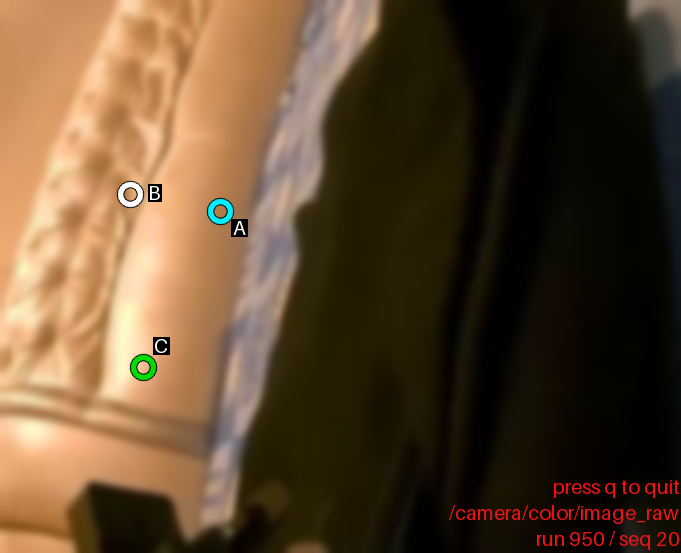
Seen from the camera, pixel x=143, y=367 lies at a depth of 121 centimetres.
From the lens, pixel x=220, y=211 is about 135 centimetres away.
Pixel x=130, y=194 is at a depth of 138 centimetres.
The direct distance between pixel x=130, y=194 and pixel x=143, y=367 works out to 41 centimetres.
